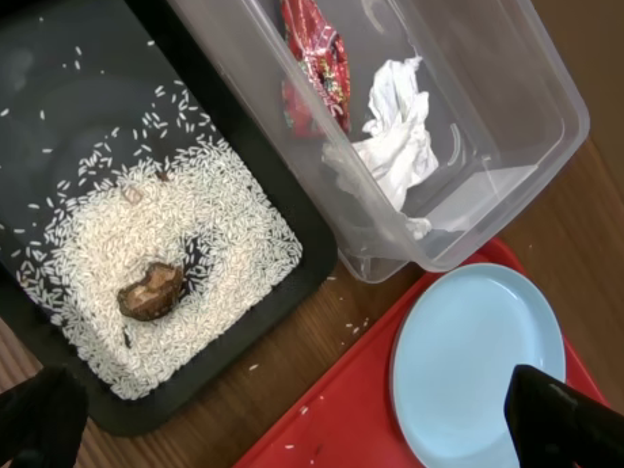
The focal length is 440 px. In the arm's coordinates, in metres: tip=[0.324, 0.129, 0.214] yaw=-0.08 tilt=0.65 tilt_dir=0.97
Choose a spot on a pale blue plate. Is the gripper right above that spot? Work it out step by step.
Pale blue plate: pixel (480, 328)
Spot straight below the gripper: (179, 310)
Offset right in the picture ~ 0.264 m
Offset up in the picture ~ -0.022 m
Picture right, in the arm's axes = (cos(yaw), sin(yaw)) = (cos(-0.08), sin(-0.08)) = (0.997, -0.080)
Picture up, in the arm's axes = (-sin(yaw), cos(yaw)) = (0.080, 0.997)
Move = offset right * picture right + offset up * picture up = 0.264 * (0.997, -0.080) + (-0.022) * (0.080, 0.997) = (0.261, -0.043) m
Target = tip + move = (0.324, 0.129) + (0.261, -0.043) = (0.585, 0.086) m
Distance to move = sqrt(0.261**2 + (-0.043)**2) = 0.265 m
Lined up (within 0.02 m)? 0.265 >= 0.02, so no
